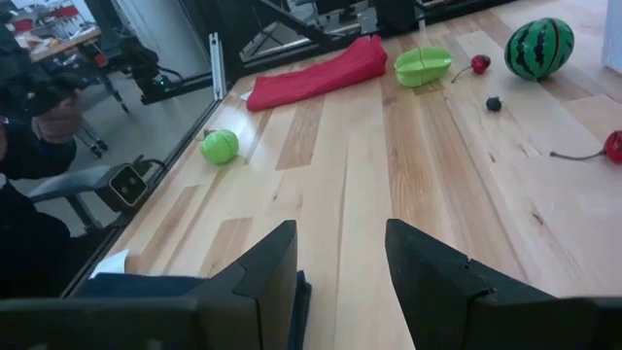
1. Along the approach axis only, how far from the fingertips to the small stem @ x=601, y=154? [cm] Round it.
That'd be 15 centimetres.
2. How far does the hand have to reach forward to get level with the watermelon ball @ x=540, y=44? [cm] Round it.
The watermelon ball @ x=540, y=44: 26 centimetres.
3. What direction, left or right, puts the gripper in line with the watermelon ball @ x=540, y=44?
Right, that's it.
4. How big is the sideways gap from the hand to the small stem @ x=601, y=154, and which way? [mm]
221 millimetres right.
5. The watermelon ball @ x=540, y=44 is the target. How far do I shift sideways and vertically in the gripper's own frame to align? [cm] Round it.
Go 23 centimetres right and 7 centimetres up.
